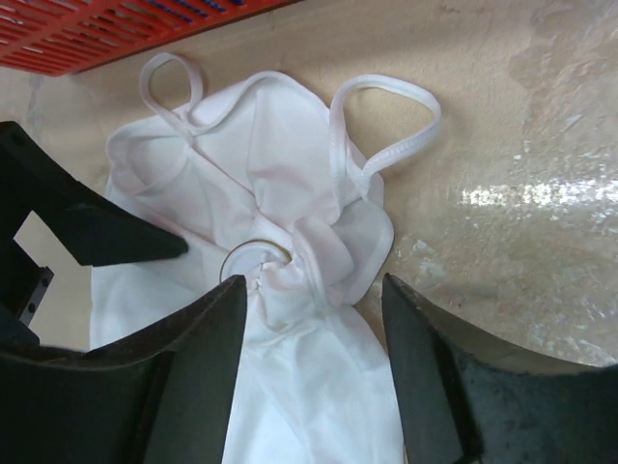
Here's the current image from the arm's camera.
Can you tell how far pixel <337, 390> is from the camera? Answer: The camera is 8.5 inches from pixel <337, 390>.
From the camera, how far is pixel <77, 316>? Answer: About 14.1 inches from the camera.
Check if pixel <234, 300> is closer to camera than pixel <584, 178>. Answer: yes
